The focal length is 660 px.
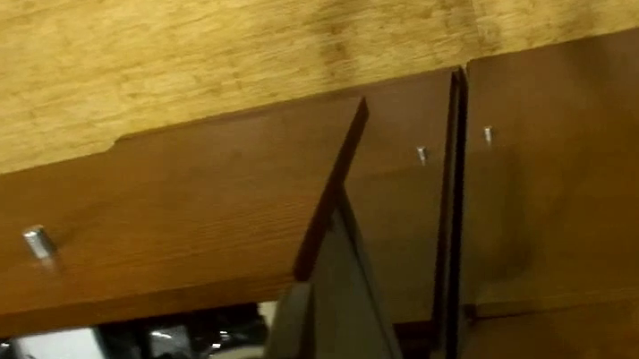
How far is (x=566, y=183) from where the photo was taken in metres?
0.709

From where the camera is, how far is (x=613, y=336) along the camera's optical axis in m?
0.485

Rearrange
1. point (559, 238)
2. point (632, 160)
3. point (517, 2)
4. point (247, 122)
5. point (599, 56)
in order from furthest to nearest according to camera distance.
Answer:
point (517, 2) > point (599, 56) > point (632, 160) > point (559, 238) > point (247, 122)

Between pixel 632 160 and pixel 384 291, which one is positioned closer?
pixel 384 291

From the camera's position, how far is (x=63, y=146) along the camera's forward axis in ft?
4.839

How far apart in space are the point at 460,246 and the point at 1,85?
1.140 metres

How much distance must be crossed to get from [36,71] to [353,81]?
2.130 ft

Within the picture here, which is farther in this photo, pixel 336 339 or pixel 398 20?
pixel 398 20

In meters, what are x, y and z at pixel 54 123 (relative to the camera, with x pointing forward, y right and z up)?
(1.453, -0.558, 0.116)

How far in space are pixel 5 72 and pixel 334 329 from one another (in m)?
1.241

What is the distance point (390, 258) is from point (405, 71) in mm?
637

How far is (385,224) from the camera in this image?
753 mm

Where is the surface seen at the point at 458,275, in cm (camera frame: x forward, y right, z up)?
(63.4, 13.7, -9.4)

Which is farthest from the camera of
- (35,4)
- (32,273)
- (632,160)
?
(35,4)

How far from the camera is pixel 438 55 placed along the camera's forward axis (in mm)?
1223

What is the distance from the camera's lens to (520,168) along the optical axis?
771 mm

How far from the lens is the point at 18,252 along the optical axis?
41.9 cm

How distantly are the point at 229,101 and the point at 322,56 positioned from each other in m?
0.215

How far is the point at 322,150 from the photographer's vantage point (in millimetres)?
427

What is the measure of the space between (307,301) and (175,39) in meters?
1.230

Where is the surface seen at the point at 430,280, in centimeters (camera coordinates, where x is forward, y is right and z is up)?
(62.5, 10.7, -9.8)

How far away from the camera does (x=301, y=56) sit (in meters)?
1.276
